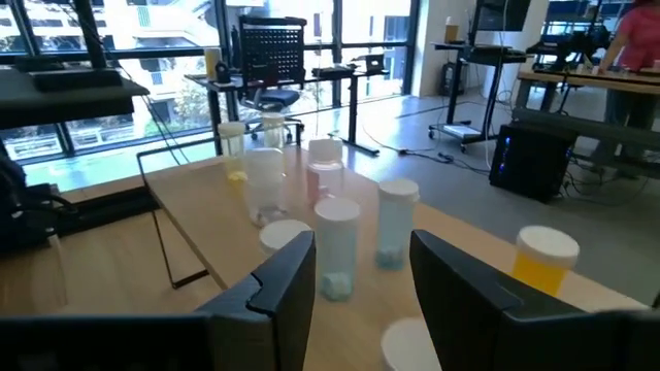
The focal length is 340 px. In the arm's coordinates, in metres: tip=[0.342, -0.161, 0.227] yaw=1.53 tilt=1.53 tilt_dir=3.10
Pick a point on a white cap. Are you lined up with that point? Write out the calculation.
White cap: pixel (414, 345)
Where the gripper would land if lowered vertically: below the picture
Gap right in the picture: about 0.033 m
Gap up in the picture: about 0.041 m
Picture right, in the arm's axes = (cos(yaw), sin(yaw)) = (cos(1.53), sin(1.53)) = (0.041, 0.999)
Picture up, in the arm's axes = (-sin(yaw), cos(yaw)) = (-0.999, 0.041)
Move = gap right * picture right + gap up * picture up = 0.033 * (0.041, 0.999) + 0.041 * (-0.999, 0.041) = (-0.040, 0.035) m
Target = tip + move = (0.342, -0.161) + (-0.040, 0.035) = (0.302, -0.126) m
Length of the move = sqrt((-0.040)^2 + 0.035^2) = 0.053 m
Lined up (within 0.02 m)? 0.053 >= 0.02, so no
